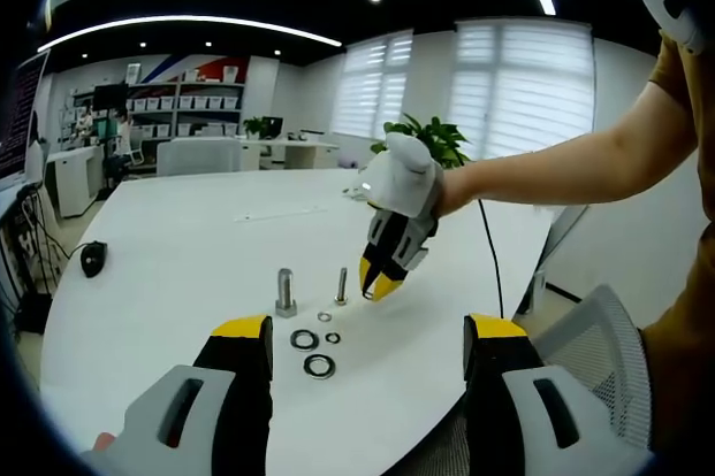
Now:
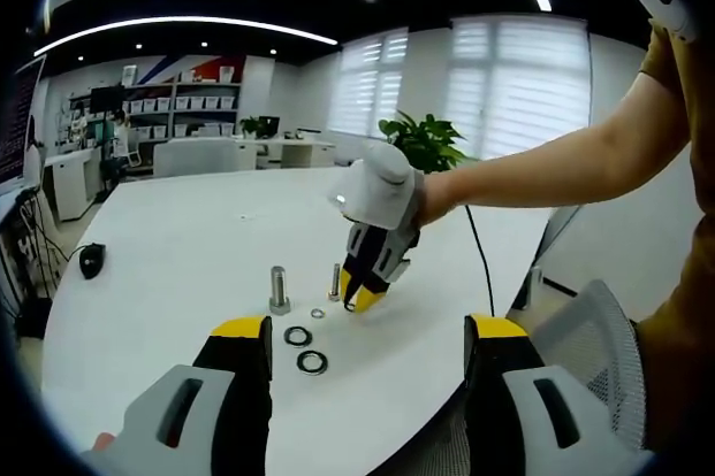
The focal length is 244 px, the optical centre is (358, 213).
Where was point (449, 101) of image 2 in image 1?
[453, 105]
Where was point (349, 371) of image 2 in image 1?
[356, 373]
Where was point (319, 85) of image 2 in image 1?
[323, 87]
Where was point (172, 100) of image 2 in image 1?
[175, 99]
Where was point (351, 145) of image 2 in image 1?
[355, 147]
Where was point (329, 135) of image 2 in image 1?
[333, 136]
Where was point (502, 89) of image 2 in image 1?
[506, 92]
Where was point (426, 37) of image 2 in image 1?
[431, 40]
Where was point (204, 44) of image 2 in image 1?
[208, 43]
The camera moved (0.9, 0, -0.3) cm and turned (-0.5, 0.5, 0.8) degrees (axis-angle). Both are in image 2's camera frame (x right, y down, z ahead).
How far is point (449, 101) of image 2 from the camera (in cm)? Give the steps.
Match in image 1: (453, 105)
Lens distortion: too large to triangulate
Depth by eye ≈ 219.6 cm
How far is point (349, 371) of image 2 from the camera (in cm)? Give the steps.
Match in image 1: (356, 373)
Lens distortion: too large to triangulate
Depth by eye ≈ 23.3 cm
